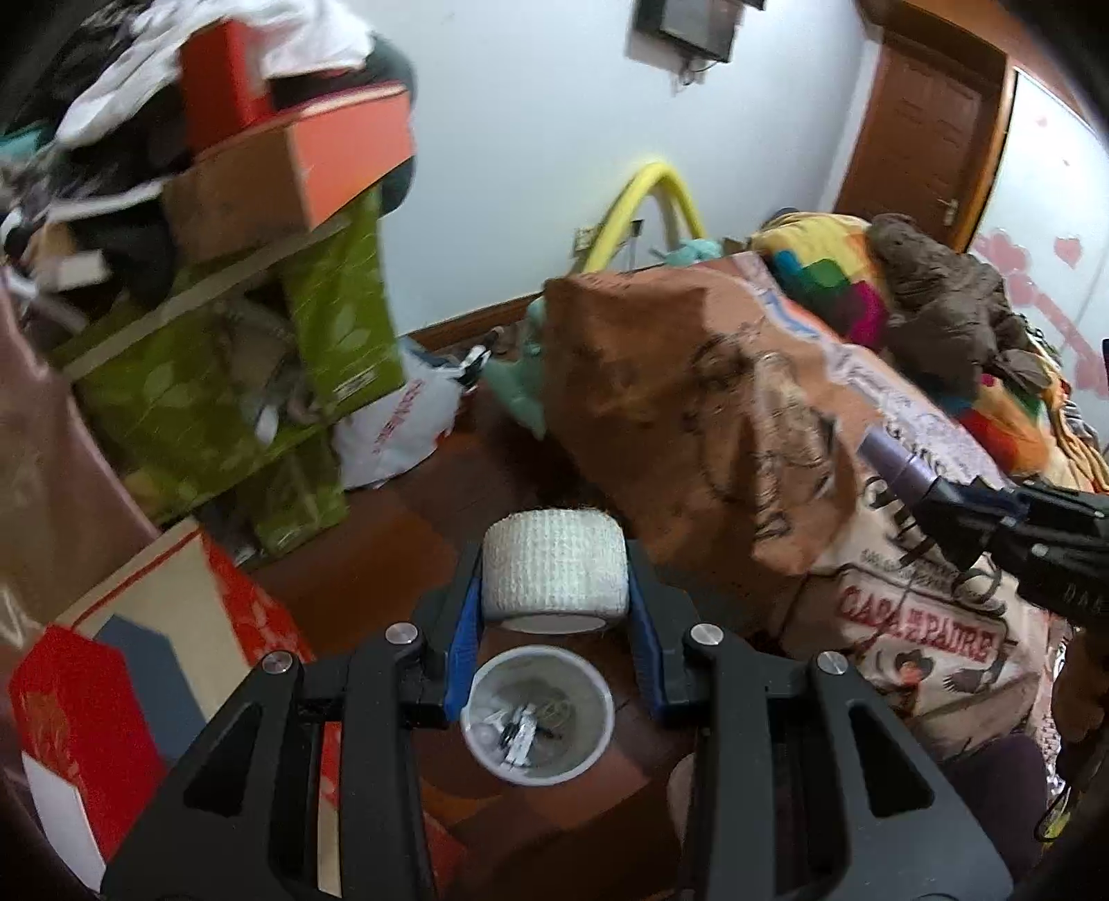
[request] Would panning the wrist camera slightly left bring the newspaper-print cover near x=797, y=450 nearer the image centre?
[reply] No.
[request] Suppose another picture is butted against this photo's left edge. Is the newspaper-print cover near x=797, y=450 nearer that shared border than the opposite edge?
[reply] No.
